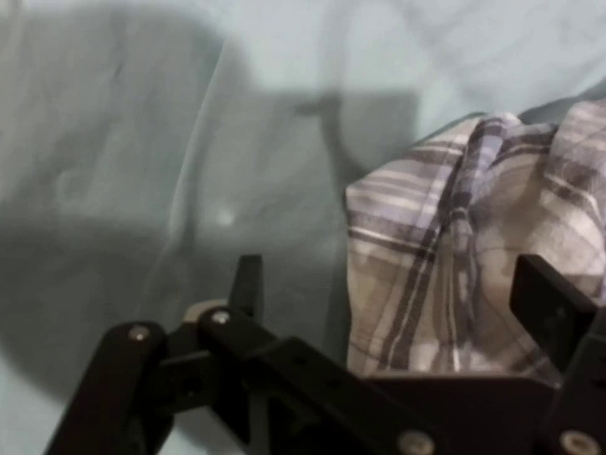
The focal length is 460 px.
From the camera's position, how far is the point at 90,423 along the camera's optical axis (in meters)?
0.082

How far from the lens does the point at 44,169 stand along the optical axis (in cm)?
26.1

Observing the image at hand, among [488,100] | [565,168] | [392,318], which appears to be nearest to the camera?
[565,168]

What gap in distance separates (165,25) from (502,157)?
189 mm

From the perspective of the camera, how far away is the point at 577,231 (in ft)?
0.523

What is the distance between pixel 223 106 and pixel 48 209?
115 millimetres

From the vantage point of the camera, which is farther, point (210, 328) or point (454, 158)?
point (454, 158)

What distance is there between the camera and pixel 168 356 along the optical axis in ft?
0.362

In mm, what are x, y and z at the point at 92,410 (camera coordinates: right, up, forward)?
(-39, -34, 85)

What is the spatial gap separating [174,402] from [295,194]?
6.11 inches

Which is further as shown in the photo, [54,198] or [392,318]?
[54,198]

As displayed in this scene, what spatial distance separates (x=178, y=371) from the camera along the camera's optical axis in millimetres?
112

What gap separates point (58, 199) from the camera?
0.859 ft

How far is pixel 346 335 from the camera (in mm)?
256

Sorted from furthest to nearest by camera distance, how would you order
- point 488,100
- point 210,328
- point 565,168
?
point 488,100, point 565,168, point 210,328

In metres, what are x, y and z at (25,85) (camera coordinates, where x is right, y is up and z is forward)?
(-0.155, 0.079, 0.259)

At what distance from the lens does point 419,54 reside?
250 millimetres

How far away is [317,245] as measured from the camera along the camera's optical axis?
0.835 ft

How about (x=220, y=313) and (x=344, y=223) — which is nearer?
(x=220, y=313)

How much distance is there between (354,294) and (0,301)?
0.203 metres

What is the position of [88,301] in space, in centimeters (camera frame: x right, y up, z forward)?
(-12.2, -4.2, 26.4)

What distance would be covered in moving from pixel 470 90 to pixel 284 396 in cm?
21.5

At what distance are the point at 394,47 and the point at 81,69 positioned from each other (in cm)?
17.2
